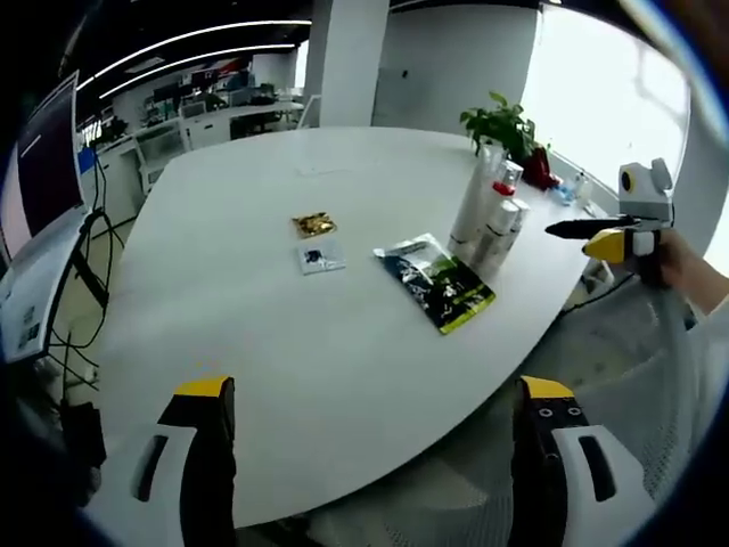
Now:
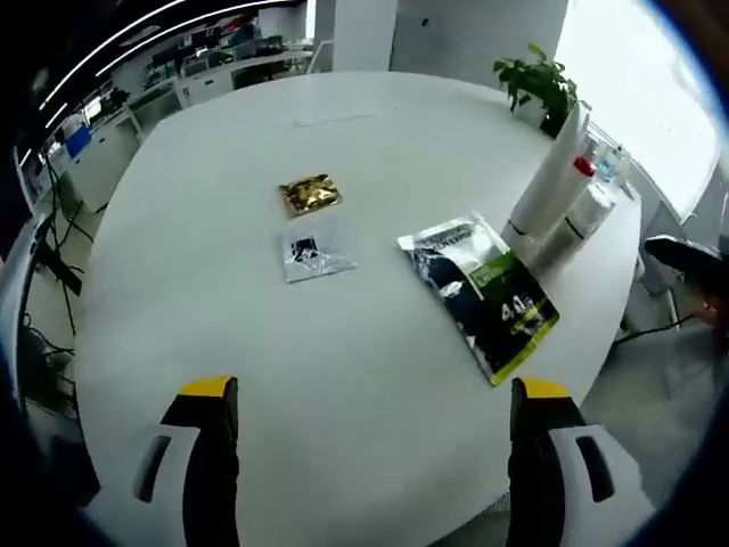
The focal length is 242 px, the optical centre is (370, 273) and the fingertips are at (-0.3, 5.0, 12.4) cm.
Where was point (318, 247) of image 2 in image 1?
[323, 255]
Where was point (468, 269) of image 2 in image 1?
[422, 267]
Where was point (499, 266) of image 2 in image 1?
[445, 265]
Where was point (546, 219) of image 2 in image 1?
[476, 229]
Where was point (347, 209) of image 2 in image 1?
[341, 234]
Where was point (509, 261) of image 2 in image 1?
[453, 263]
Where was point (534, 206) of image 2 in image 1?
[465, 221]
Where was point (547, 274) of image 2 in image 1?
[482, 266]
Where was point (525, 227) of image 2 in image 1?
[461, 237]
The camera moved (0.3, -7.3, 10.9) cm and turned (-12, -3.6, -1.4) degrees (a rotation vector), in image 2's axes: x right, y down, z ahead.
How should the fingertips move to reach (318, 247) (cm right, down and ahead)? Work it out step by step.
Match in image 1: (323, 255)
Lens distortion: small
Without the rotation = (323, 255) rotated by (12, 3.6, 1.4) degrees = (338, 202)
Parallax in y = 202 - 247 = -45 px
Pixels from centre = 202 - 273 = -71 px
Depth = (focal length * move down - pixels from centre * move ahead) / parallax = (242 * (-7.3) - (-71) * 10.9) / (-45) = (-1766.6 - (-773.9)) / (-45) = -992.7 / (-45) = 22.1 cm
Right of the camera = (x - centre x) * depth / focal length = (318 - 370) * 22.1 / 242 = -4.7 cm
Down from the camera = (y - centre y) * depth / focal length = (247 - 273) * 22.1 / 242 = -2.4 cm
From the fingertips = (right, down, depth) - fingertips = (-4.7, -2.4, 22.1) - (-0.3, 5.0, 12.4) = (-4.4, -7.4, 9.7) cm
Between the fingers? no
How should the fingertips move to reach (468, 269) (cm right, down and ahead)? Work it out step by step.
Match in image 1: (422, 267)
Lens distortion: small
Without the rotation = (422, 267) rotated by (12, 3.6, 1.4) degrees = (441, 216)
Parallax in y = 216 - 269 = -53 px
Pixels from centre = 216 - 273 = -57 px
Depth = (focal length * move down - pixels from centre * move ahead) / parallax = (242 * (-7.3) - (-57) * 10.9) / (-53) = (-1766.6 - (-621.3)) / (-53) = -1145.3 / (-53) = 21.6 cm
Right of the camera ≈ 9.4 cm
Down from the camera ≈ -0.4 cm
From the fingertips = (right, down, depth) - fingertips = (9.4, -0.4, 21.6) - (-0.3, 5.0, 12.4) = (9.7, -5.4, 9.2) cm
Between the fingers? no
